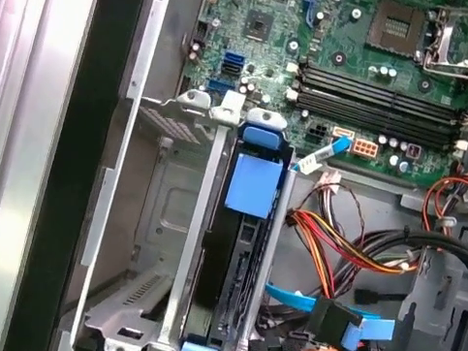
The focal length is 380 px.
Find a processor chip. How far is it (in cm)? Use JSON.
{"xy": [396, 30], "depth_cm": 31.5}
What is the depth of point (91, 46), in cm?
16.0
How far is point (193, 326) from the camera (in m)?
0.186
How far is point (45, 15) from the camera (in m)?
0.329
